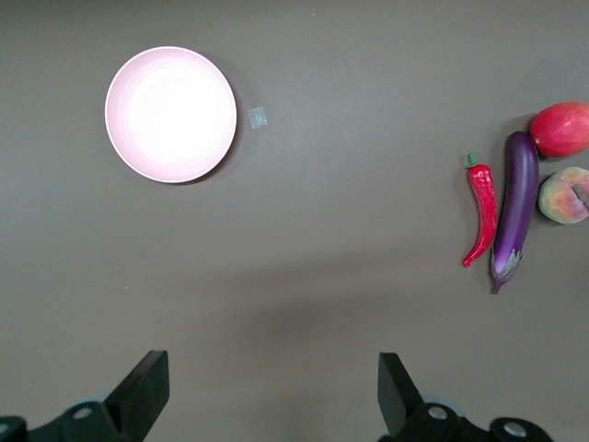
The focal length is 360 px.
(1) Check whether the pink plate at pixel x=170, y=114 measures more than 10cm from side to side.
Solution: yes
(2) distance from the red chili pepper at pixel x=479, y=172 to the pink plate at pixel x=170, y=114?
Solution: 47.4cm or so.
